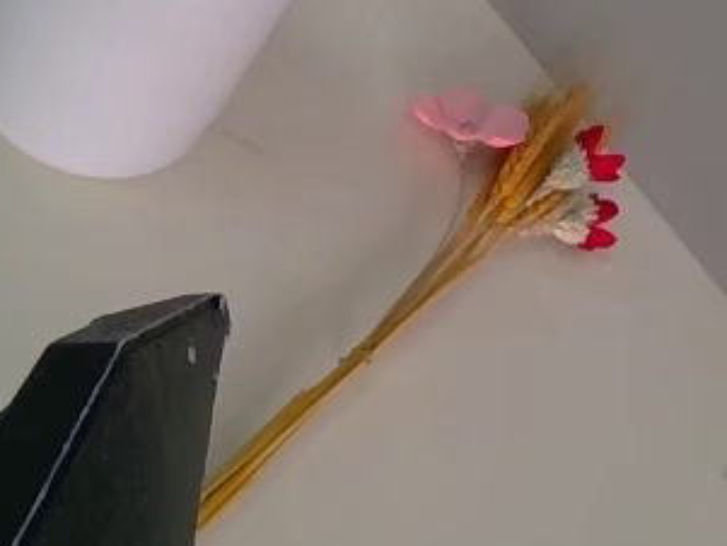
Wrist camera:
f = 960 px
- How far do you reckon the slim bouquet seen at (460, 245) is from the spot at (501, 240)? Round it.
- 1 inch
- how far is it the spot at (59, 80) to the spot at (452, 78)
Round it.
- 8 inches
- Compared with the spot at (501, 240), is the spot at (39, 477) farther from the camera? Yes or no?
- no
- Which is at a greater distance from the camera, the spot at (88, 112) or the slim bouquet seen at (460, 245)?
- the slim bouquet seen at (460, 245)
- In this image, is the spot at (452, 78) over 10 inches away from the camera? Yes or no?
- yes
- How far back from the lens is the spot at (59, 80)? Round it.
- 10 inches
